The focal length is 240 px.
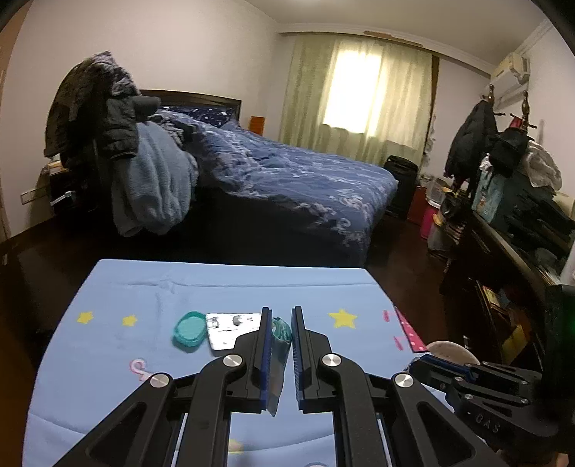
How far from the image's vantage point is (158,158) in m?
0.620

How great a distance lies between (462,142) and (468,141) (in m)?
0.061

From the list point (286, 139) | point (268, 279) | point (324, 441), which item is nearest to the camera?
point (324, 441)

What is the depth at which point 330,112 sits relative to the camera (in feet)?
10.002

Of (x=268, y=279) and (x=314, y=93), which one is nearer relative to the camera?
(x=268, y=279)

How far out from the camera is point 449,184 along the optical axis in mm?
1994

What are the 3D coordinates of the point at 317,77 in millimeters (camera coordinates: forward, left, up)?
(2921, -448, 2309)

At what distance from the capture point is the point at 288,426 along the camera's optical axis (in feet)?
0.607

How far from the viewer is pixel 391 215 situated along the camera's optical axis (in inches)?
109.37

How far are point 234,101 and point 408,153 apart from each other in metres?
2.353

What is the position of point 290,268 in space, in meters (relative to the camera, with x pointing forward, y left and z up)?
(0.465, -0.005, -0.069)

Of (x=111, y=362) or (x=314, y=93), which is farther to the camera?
(x=314, y=93)

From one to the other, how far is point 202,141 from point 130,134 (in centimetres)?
32.9

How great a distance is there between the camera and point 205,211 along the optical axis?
2.908 feet

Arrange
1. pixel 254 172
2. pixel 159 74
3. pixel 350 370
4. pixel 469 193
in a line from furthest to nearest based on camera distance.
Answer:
pixel 159 74, pixel 469 193, pixel 254 172, pixel 350 370

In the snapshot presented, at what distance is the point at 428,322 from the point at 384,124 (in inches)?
103.21

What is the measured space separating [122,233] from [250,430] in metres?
0.654

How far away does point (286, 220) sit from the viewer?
0.745 m

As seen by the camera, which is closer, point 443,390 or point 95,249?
point 443,390

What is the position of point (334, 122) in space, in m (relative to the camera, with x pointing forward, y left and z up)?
(3.084, -0.667, 1.588)

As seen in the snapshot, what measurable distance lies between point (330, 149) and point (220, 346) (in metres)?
3.343

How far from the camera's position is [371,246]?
189.1cm

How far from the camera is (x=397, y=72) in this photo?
2.399m
